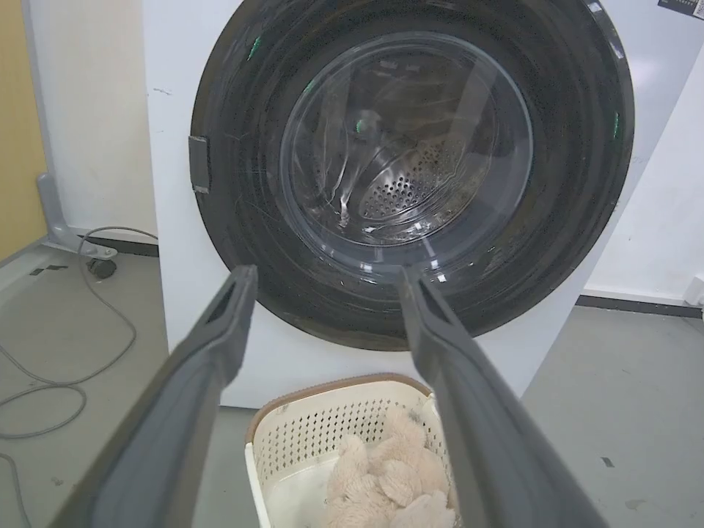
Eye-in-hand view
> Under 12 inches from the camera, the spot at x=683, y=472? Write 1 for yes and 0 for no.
0
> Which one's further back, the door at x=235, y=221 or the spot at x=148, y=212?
The spot at x=148, y=212.
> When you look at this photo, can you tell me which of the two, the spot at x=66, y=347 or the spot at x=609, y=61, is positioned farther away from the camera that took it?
The spot at x=66, y=347.
